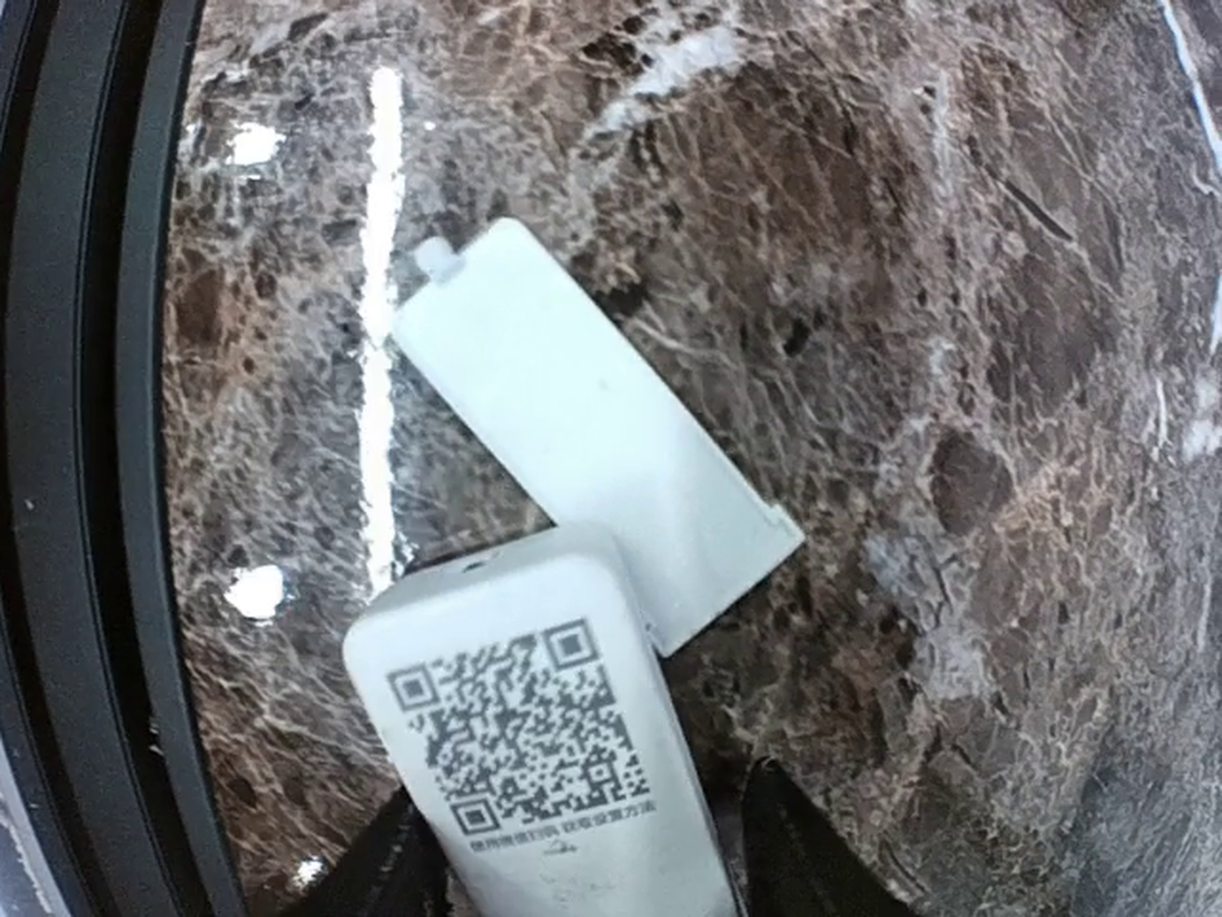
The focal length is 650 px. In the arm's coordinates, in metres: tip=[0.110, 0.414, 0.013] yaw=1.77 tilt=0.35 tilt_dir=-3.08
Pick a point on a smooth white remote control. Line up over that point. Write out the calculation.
Smooth white remote control: pixel (506, 673)
Going straight down, the gripper lands at: (595, 791)
Offset right in the picture ≈ -0.011 m
Offset up in the picture ≈ 0.031 m
Picture right, in the arm's axes = (cos(yaw), sin(yaw)) = (cos(1.77), sin(1.77)) = (-0.198, 0.980)
Picture up, in the arm's axes = (-sin(yaw), cos(yaw)) = (-0.980, -0.198)
Move = offset right × picture right + offset up × picture up = -0.011 × (-0.198, 0.980) + 0.031 × (-0.980, -0.198) = (-0.028, -0.017) m
Target = tip + move = (0.110, 0.414) + (-0.028, -0.017) = (0.082, 0.397) m
Length of the move = √((-0.028)² + (-0.017)²) = 0.033 m
Lined up before the move (within 0.02 m)? 0.033 ≥ 0.02, so no
